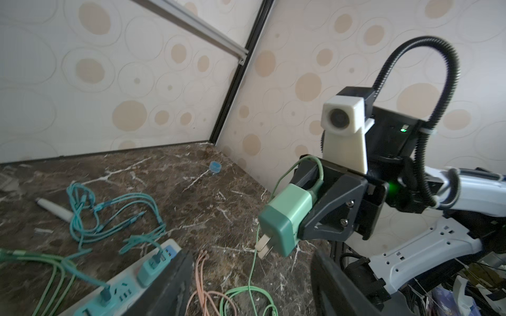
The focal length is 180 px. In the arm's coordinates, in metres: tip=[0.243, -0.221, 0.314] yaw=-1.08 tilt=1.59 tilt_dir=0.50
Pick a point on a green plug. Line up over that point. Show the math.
Green plug: at (287, 218)
Going straight down, the gripper lands: below the picture
Offset right in the picture: about 0.032 m
Offset up in the picture: about 0.042 m
Picture right, in the arm's axes = (cos(yaw), sin(yaw)) = (cos(-1.08), sin(-1.08)) = (0.471, -0.882)
Picture up, in the arm's axes = (-sin(yaw), cos(yaw)) = (0.882, 0.471)
Move = offset right * picture right + offset up * picture up = 0.032 * (0.471, -0.882) + 0.042 * (0.882, 0.471) = (0.052, -0.008) m
Goal = tip + move = (0.243, -0.221) + (0.052, -0.008) = (0.295, -0.229) m
Length of the move = sqrt(0.052^2 + (-0.008)^2) = 0.053 m
Lined up before the move (within 0.02 m)? 0.053 >= 0.02, so no
